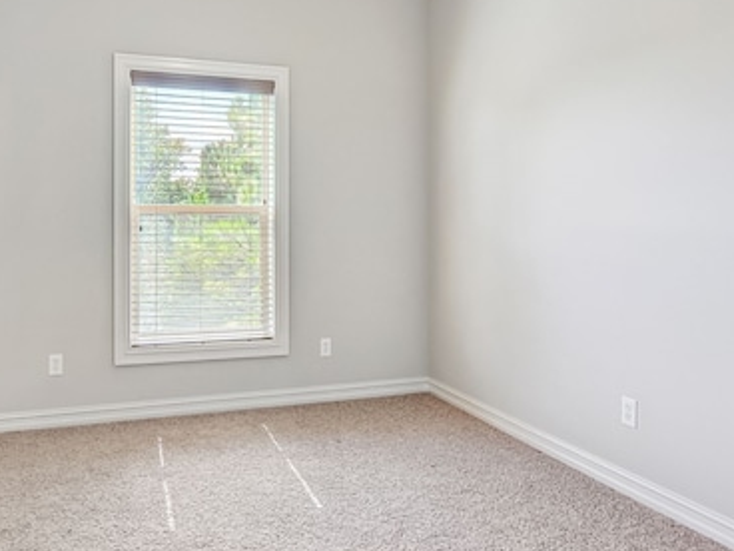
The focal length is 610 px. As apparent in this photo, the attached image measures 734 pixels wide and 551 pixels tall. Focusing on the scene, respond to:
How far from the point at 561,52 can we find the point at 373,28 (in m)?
1.38

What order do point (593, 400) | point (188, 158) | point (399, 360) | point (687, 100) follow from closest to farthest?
point (687, 100)
point (593, 400)
point (188, 158)
point (399, 360)

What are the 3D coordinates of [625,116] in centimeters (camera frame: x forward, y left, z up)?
(268, -107, 68)

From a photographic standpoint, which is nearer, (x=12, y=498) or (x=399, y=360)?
(x=12, y=498)

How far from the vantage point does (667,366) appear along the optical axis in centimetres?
258

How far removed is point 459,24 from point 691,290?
7.02 ft

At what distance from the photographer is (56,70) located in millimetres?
3099

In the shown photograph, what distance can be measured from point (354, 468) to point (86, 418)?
1.57m

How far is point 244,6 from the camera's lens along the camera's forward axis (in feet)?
11.5

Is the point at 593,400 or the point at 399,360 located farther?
the point at 399,360

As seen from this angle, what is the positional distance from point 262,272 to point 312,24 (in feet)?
5.22

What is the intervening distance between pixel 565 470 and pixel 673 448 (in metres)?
0.56

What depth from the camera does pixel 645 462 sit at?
2695 millimetres

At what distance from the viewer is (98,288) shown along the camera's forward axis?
3.29 meters

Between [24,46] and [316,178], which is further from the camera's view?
[316,178]

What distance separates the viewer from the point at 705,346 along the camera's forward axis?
2.43 metres

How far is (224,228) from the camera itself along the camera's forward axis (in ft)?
11.8

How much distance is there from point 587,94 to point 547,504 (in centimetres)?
178

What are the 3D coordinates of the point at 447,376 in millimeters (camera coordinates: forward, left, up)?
(4019, -491, -632)

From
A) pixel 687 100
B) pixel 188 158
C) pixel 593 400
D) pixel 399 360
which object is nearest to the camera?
pixel 687 100

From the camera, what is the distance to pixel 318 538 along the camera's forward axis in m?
2.26

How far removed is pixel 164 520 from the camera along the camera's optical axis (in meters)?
2.32

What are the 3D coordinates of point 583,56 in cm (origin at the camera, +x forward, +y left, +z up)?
(286, -97, 101)
